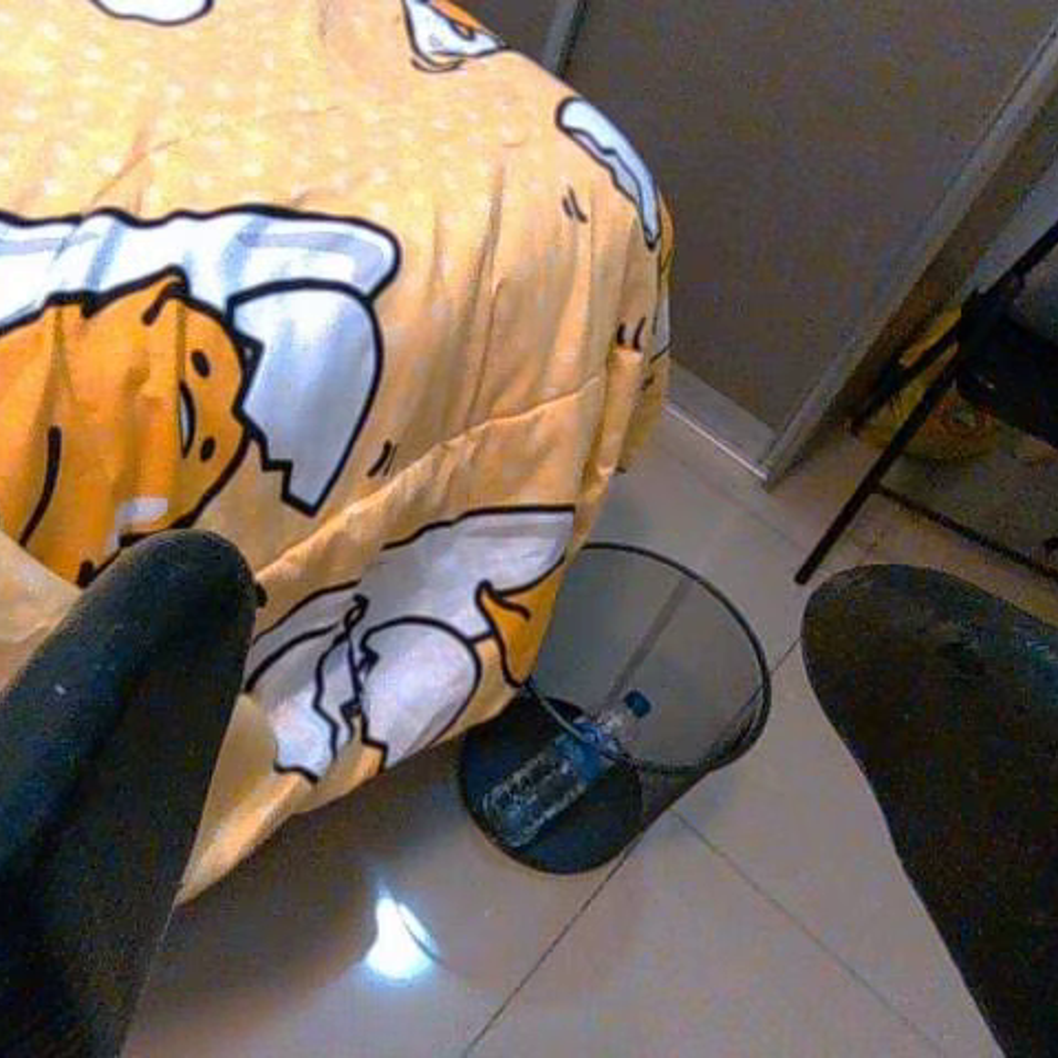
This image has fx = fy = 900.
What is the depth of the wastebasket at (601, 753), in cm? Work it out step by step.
True size ≈ 32.1 cm
Endpoints: (533, 865), (707, 583)
Apparent size = √((707 - 533)² + (865 - 583)²) = 331 px
Distance = focal length × true size / apparent size = 900 × 32.1 / 331 = 87.3 cm
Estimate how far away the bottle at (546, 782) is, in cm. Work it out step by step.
True size ≈ 20.6 cm
Endpoints: (493, 833), (641, 694)
Apparent size = √((641 - 493)² + (833 - 694)²) = 203 px
Distance = focal length × true size / apparent size = 900 × 20.6 / 203 = 91.3 cm
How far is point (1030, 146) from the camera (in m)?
1.109
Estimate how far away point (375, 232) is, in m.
0.469
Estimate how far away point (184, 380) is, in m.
0.395
